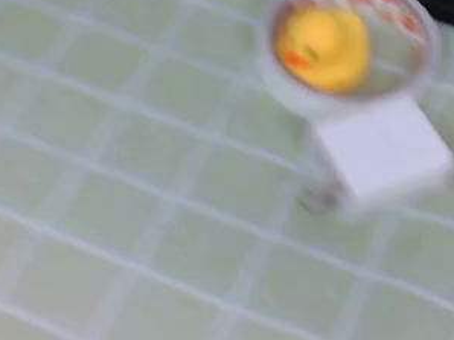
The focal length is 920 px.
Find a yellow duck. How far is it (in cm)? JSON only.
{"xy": [322, 41], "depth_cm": 44.5}
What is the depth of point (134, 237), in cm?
41.6
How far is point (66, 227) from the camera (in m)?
0.416
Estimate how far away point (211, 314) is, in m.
0.396
